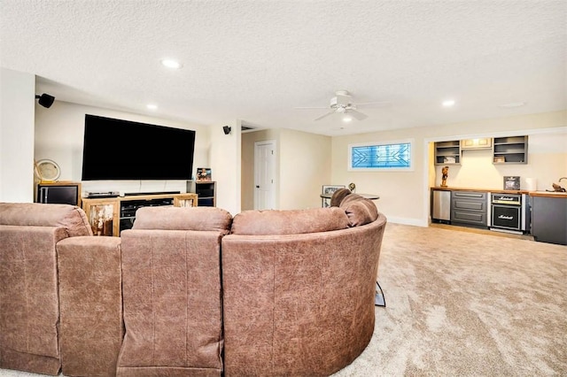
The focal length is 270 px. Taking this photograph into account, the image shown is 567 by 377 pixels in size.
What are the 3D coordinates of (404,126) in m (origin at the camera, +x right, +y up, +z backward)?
(2.64, 1.36, -5.86)

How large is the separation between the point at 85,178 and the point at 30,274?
10.3 ft

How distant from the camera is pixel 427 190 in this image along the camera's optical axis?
19.2 feet

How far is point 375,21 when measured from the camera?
1939mm

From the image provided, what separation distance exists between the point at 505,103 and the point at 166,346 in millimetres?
5169

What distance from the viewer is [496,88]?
11.0 feet

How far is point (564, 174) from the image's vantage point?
16.3 feet

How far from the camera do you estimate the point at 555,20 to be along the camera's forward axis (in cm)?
190

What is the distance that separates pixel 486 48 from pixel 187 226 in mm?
2801

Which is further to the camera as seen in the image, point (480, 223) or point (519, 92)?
point (480, 223)

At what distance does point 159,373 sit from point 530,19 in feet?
10.6

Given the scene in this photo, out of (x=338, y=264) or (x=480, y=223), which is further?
(x=480, y=223)

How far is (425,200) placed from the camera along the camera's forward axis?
5.86 meters

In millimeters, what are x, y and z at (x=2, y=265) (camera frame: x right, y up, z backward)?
(-1507, -411, -1438)

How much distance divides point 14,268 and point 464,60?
3.72m

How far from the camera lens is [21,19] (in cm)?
194

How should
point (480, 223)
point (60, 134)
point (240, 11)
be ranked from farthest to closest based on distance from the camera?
point (480, 223)
point (60, 134)
point (240, 11)

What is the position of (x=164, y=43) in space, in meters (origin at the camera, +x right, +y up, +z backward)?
(-1.02, 1.24, -2.29)

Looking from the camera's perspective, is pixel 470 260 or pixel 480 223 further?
pixel 480 223

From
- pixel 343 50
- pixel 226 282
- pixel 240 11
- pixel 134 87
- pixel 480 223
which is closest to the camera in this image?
pixel 226 282

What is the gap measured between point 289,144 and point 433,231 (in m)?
3.62

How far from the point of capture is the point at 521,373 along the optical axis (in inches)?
58.9

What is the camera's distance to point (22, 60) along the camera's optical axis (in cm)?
262
